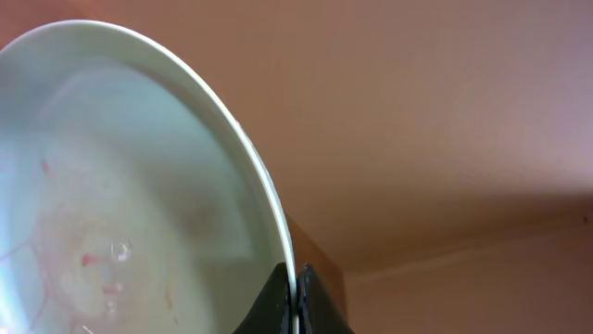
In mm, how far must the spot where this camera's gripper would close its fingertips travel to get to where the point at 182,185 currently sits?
62

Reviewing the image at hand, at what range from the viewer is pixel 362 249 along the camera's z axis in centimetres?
85.2

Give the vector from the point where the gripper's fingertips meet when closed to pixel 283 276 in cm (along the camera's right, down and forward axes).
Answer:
(-0.3, -0.5, -1.4)

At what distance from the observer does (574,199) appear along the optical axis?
2.213ft

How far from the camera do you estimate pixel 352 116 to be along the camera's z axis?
0.555m

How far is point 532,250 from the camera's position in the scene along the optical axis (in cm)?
74.0

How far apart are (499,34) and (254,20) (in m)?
0.366

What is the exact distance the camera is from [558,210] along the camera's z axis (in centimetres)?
70.2

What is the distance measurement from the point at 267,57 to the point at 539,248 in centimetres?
79.3

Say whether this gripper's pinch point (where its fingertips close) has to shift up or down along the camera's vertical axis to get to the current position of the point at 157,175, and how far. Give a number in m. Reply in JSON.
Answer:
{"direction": "up", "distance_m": 0.031}

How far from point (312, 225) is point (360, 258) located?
0.214 meters

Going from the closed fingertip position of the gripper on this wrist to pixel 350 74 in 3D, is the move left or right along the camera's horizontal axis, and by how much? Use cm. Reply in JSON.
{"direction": "right", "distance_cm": 9.5}

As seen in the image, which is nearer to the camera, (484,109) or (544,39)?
(544,39)

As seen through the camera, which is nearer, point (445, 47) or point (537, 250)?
point (445, 47)

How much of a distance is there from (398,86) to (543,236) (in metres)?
0.595

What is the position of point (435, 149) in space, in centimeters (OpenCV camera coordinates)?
(28.4, -3.2, 59.9)

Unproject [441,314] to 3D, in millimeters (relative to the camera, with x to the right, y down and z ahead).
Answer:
(370, 373, 747)

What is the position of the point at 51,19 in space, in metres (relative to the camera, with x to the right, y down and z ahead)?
(-0.291, -0.176, 0.357)

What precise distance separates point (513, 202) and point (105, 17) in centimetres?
87.9

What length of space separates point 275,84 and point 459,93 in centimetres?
31.4

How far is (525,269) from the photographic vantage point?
72.6 cm

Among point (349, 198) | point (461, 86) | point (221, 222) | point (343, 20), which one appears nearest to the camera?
point (221, 222)

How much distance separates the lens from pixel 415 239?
0.809 meters

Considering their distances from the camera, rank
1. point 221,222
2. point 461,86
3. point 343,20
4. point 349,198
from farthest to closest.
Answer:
point 349,198 → point 461,86 → point 343,20 → point 221,222

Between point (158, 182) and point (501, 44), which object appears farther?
point (501, 44)

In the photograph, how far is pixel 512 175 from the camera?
632 millimetres

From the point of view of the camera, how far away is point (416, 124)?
56.0cm
